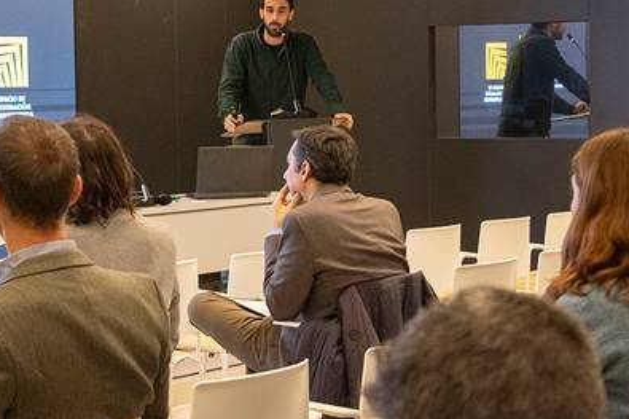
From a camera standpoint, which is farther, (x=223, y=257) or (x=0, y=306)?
(x=223, y=257)

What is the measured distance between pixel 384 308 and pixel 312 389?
40 centimetres

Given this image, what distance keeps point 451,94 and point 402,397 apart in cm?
1140

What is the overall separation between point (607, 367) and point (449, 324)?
220 cm

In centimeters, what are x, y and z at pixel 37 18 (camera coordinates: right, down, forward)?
(-212, -146, 1114)

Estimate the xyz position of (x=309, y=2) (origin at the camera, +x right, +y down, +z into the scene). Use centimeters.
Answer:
(-4, -184, 1309)

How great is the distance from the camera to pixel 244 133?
995 cm

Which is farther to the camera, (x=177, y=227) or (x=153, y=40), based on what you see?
(x=153, y=40)

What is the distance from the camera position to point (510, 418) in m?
1.35

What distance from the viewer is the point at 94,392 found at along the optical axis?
10.9ft

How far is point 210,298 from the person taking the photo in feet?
20.1

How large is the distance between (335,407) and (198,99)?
769 cm

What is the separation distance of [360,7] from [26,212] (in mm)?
9671

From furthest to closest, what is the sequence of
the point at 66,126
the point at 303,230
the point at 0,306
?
the point at 303,230, the point at 66,126, the point at 0,306

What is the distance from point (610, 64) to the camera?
38.7 feet

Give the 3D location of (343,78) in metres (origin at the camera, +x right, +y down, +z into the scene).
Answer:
(0.25, -1.15, 12.99)

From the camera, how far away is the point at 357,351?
5353 mm

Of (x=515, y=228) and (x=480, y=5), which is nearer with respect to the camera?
(x=515, y=228)

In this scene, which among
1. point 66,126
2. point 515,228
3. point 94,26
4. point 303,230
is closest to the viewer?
point 66,126

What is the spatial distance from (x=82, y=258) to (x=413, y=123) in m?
9.42

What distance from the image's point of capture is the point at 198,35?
12.5m

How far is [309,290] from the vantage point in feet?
18.1

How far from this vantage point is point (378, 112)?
12.8 metres
